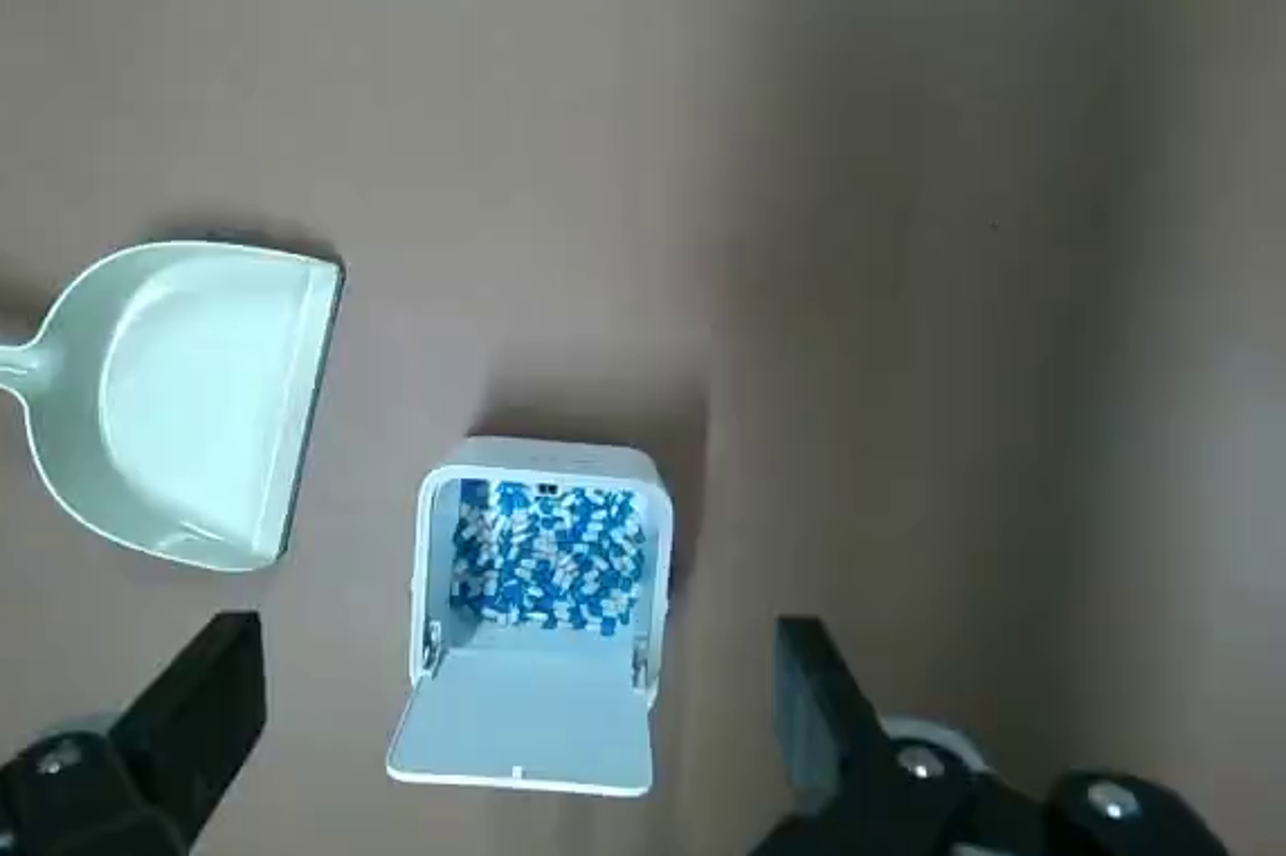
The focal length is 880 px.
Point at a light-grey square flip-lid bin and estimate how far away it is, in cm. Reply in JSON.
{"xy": [547, 585], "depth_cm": 62.6}
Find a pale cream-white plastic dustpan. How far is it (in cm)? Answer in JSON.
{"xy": [187, 405], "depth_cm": 62.9}
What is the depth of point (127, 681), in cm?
65.1
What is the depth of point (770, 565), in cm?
63.0
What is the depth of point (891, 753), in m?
0.097
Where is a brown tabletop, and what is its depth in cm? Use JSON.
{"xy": [500, 88], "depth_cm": 60.4}
